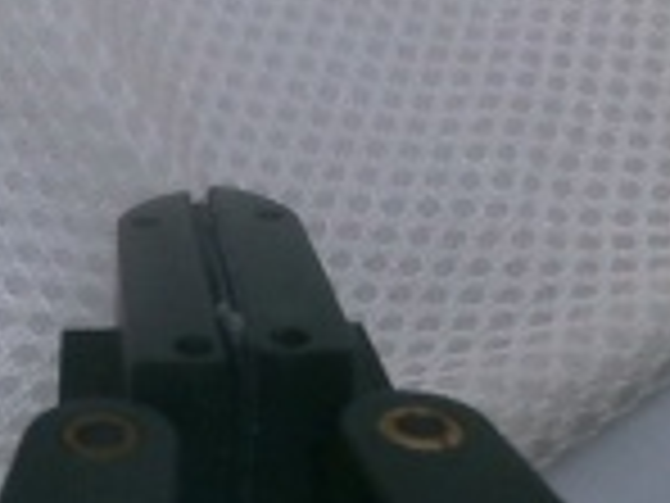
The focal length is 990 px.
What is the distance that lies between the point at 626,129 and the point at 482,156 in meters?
0.02

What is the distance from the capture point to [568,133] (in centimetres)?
13.3

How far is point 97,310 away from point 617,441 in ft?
0.20

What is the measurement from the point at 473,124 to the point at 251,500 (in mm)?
67

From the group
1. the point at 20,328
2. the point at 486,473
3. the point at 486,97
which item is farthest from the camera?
the point at 486,97

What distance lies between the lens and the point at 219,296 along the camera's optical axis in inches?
3.35

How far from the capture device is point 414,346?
11.3cm

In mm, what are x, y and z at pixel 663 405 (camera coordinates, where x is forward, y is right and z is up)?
(126, 37, -18)

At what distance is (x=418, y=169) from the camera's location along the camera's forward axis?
0.12m

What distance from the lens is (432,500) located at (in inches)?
2.58

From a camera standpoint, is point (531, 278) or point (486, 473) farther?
point (531, 278)

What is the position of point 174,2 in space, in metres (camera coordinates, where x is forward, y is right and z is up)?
(0.127, -0.021, 0.033)

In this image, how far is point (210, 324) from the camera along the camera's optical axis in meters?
0.08

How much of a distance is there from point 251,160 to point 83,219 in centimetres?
2.4

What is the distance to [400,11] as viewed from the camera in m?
0.14

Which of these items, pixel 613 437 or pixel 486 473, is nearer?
pixel 486 473

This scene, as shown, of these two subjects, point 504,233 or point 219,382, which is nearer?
point 219,382

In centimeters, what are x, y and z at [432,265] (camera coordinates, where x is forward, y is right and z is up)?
(11.9, 1.0, -0.1)

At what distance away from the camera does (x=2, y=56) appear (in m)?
0.11

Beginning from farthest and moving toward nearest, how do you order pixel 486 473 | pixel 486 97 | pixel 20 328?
pixel 486 97 → pixel 20 328 → pixel 486 473

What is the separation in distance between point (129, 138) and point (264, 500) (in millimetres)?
46

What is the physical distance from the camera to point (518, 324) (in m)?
0.12
